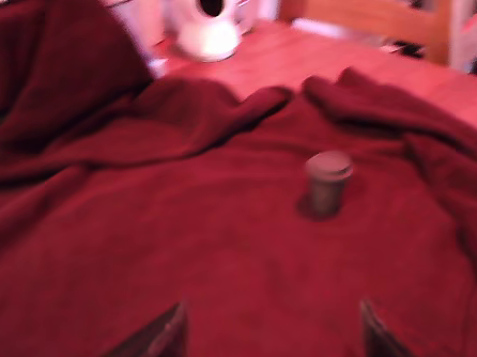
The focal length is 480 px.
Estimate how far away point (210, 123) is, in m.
0.454
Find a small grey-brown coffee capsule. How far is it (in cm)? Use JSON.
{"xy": [326, 182], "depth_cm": 36.1}
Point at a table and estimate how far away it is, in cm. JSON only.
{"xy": [175, 228], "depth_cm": 36.5}
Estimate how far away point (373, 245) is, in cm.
35.2
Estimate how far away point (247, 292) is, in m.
0.315
